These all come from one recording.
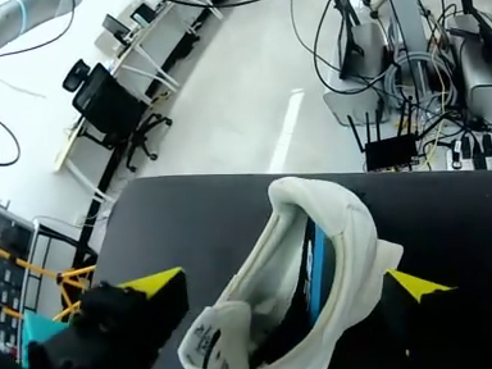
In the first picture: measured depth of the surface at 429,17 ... 0.69 meters
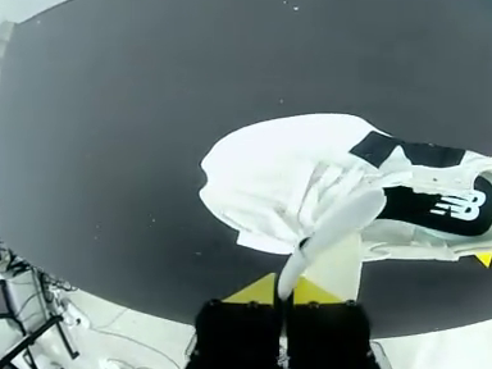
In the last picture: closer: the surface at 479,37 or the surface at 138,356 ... the surface at 479,37
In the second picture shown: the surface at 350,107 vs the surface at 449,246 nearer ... the surface at 449,246
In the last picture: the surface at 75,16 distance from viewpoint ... 0.26 meters
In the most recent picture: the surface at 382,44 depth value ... 0.21 meters
